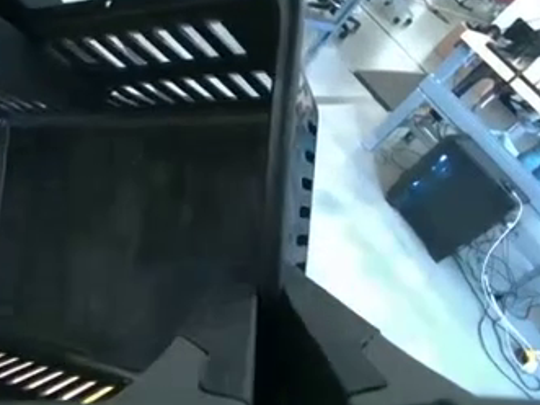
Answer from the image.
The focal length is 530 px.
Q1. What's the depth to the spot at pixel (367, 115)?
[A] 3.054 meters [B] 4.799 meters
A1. [A] 3.054 meters

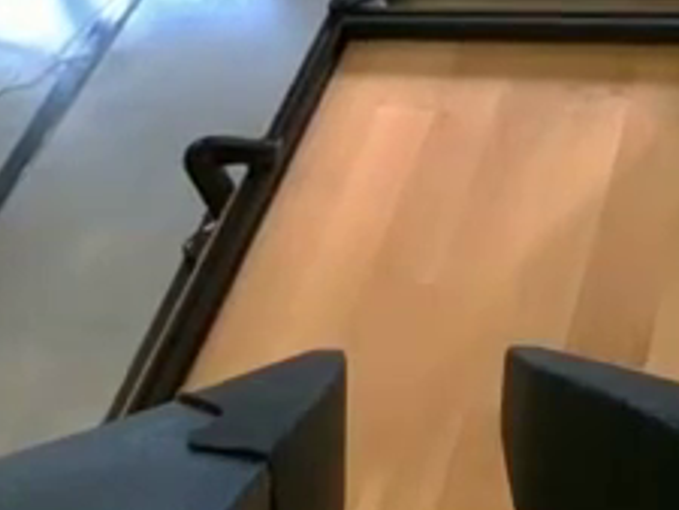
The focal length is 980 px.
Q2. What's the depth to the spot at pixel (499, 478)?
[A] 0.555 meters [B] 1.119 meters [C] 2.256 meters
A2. [A] 0.555 meters

